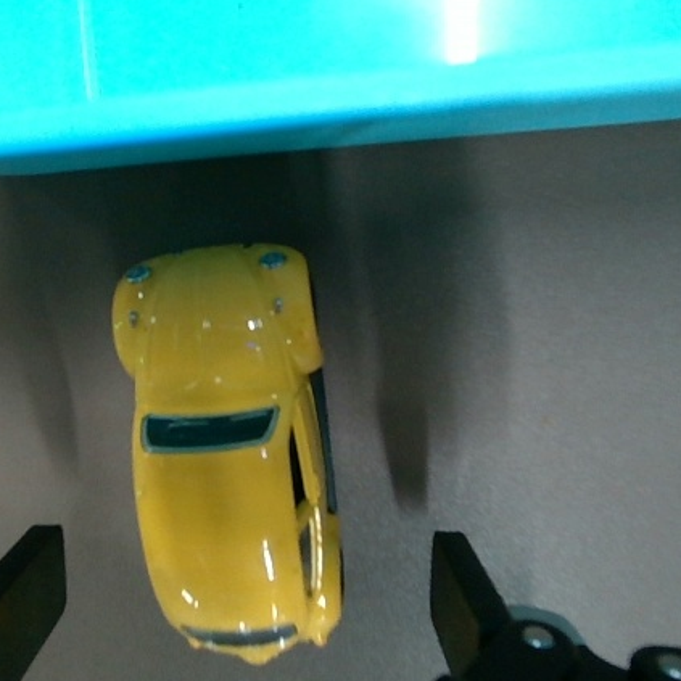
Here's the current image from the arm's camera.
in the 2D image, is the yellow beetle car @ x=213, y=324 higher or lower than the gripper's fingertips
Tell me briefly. The yellow beetle car @ x=213, y=324 is higher in the 2D image.
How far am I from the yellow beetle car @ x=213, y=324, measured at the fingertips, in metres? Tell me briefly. The gap between the jaw tips and the yellow beetle car @ x=213, y=324 is about 0.071 metres.
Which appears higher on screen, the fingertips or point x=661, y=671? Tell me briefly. In the image, the fingertips appear higher than point x=661, y=671.
